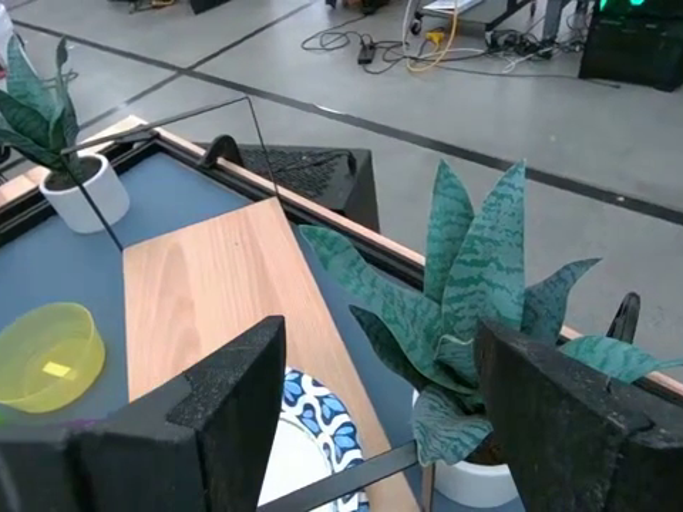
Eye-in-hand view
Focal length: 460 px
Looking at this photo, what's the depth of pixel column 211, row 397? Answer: 0.07 m
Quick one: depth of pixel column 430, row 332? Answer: 0.30 m
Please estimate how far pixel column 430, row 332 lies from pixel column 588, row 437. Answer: 0.24 m
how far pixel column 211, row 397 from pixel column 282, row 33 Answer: 4.20 m
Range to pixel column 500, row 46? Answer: 2.93 m
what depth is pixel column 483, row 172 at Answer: 2.02 m
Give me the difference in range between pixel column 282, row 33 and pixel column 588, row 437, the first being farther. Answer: 3.74 m
